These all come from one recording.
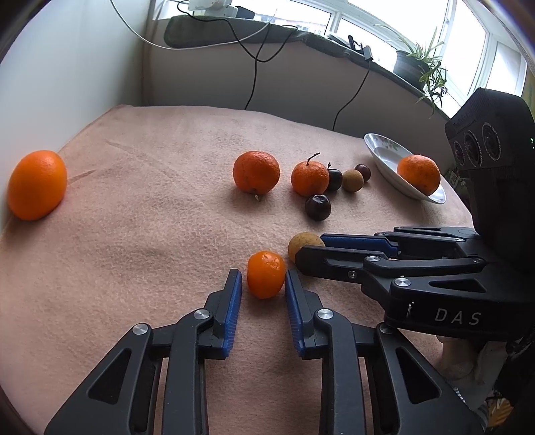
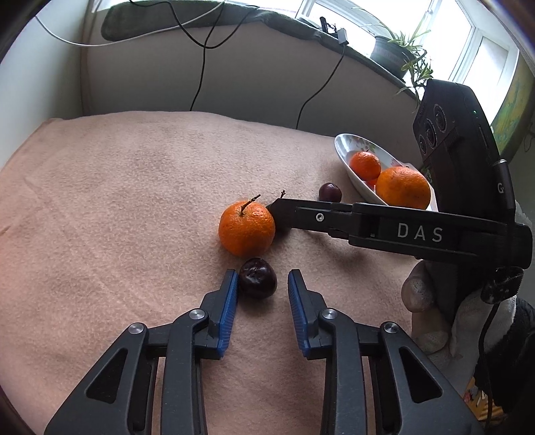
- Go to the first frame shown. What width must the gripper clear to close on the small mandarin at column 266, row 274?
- about 0.022 m
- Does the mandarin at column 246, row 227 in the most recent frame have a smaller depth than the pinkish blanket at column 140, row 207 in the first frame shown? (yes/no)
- yes
